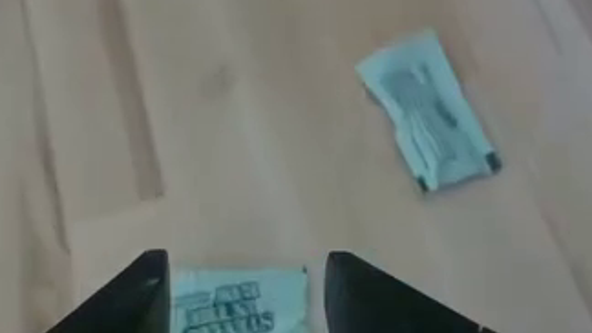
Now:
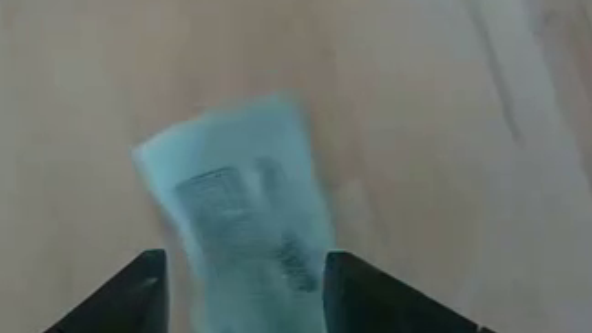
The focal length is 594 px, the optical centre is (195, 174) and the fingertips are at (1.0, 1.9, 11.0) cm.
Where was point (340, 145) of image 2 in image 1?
[464, 58]
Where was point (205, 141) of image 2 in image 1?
[390, 57]
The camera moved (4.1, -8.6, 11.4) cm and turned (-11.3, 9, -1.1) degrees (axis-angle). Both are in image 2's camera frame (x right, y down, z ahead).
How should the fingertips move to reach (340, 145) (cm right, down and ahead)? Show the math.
Same point in image 1: (464, 58)
Lens distortion: small
Corrected for the turn = (464, 58) rotated by (11.3, -9, 1.1) degrees = (373, -55)
Shift in y = -55 - 145 = -200 px
Pixels from centre = -55 - 174 = -229 px
Depth = (focal length × move down - pixels from centre × move ahead) / shift = (594 × (-8.6) - (-229) × 11.4) / (-200) = (-5108.4 - (-2610.6)) / (-200) = -2497.8 / (-200) = 12.5 cm
Right of the camera = (x - centre x) × depth / focal length = (340 - 195) × 12.5 / 594 = 3.1 cm
Down from the camera = (y - centre y) × depth / focal length = (145 - 174) × 12.5 / 594 = -0.6 cm
Offset = (right, down, depth) - fingertips = (3.1, -0.6, 12.5) - (1.0, 1.9, 11.0) = (2.1, -2.5, 1.5) cm
Would the fingertips close on that exact spot? no
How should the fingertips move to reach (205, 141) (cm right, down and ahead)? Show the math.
Same point in image 1: (390, 57)
Lens distortion: small
Corrected for the turn = (390, 57) rotated by (11.3, -9, 1.1) degrees = (302, -61)
Shift in y = -61 - 141 = -202 px
Pixels from centre = -61 - 174 = -235 px
Depth = (focal length × move down - pixels from centre × move ahead) / shift = (594 × (-8.6) - (-235) × 11.4) / (-202) = (-5108.4 - (-2679)) / (-202) = -2429.4 / (-202) = 12.0 cm
Right of the camera = (x - centre x) × depth / focal length = (205 - 195) × 12.0 / 594 = 0.2 cm
Down from the camera = (y - centre y) × depth / focal length = (141 - 174) × 12.0 / 594 = -0.7 cm
Offset = (right, down, depth) - fingertips = (0.2, -0.7, 12.0) - (1.0, 1.9, 11.0) = (-0.8, -2.6, 1.0) cm
Would the fingertips close on that exact spot? no
